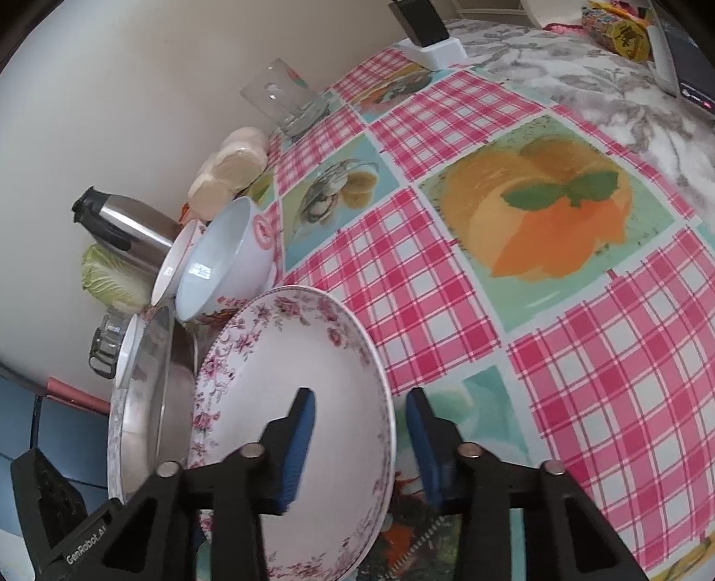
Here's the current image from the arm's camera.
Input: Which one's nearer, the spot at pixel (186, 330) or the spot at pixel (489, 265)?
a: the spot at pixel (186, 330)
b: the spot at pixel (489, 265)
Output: b
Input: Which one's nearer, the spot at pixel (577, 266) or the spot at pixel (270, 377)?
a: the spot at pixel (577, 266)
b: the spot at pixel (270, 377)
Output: a
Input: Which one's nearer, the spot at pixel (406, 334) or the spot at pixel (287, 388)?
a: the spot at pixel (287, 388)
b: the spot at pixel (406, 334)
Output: b
